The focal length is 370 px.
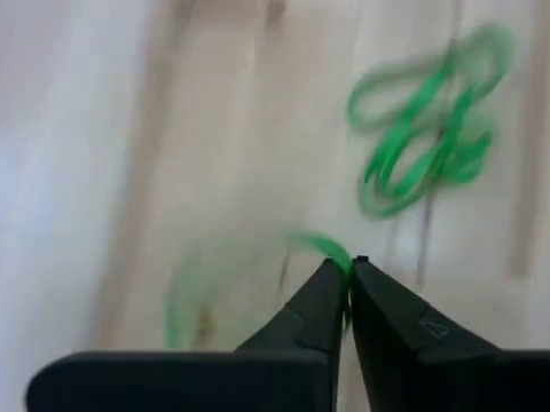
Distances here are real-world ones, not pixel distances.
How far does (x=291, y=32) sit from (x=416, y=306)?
136 mm

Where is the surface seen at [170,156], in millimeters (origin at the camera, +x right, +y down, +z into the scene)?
(-44, -21, 162)

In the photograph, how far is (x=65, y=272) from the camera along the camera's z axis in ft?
0.523

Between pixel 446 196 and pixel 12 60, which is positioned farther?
pixel 12 60

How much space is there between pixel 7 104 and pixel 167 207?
0.283 feet

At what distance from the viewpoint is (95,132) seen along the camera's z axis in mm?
167

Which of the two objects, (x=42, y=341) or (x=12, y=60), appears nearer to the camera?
(x=42, y=341)

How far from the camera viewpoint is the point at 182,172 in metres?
0.160

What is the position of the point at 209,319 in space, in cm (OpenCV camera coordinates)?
(-2.6, 4.5, 15.0)

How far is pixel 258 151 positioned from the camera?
0.518 feet

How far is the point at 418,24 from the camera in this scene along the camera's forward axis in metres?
0.159

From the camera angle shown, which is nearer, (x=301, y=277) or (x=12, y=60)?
(x=301, y=277)

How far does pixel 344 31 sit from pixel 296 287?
113 mm

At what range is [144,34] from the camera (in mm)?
172

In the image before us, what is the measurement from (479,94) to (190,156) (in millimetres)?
126

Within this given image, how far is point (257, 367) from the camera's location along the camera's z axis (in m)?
0.035

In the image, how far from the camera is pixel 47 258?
0.529 feet

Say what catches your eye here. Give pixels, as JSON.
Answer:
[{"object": "green band", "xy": [332, 248]}]
